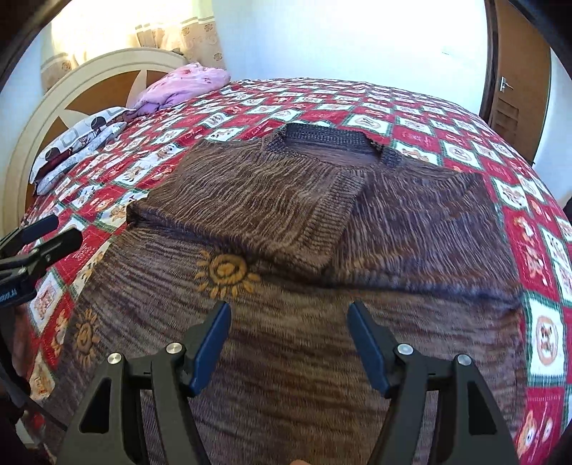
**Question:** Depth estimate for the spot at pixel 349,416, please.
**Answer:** Close to 0.089 m.

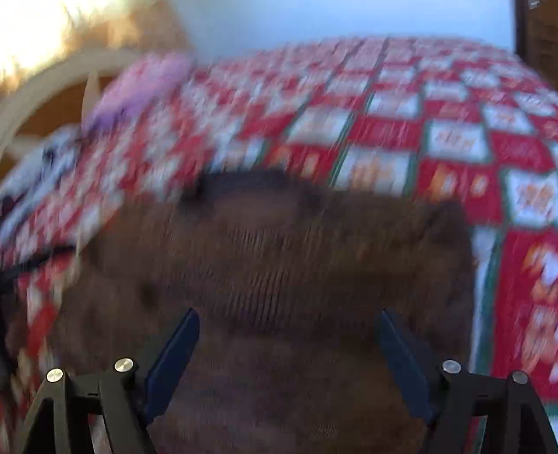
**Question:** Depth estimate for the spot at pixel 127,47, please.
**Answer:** Close to 1.203 m.

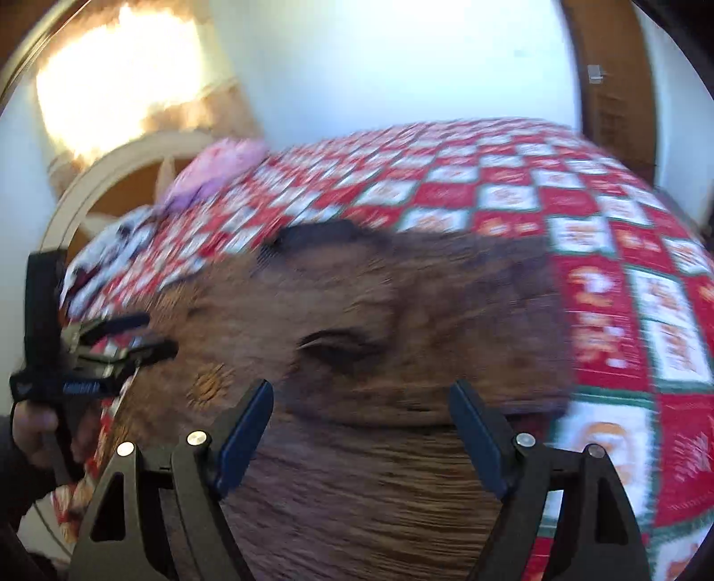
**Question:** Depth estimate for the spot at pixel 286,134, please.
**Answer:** Close to 2.111 m.

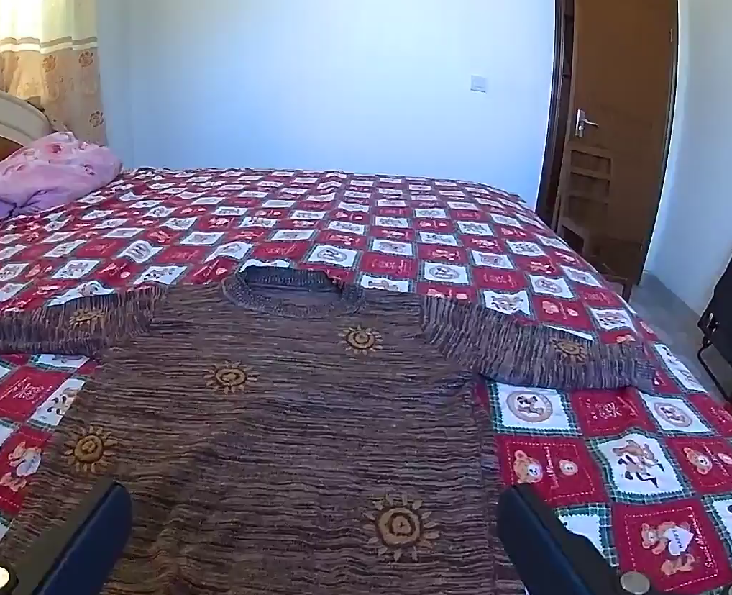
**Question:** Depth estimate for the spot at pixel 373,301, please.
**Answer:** Close to 0.598 m.

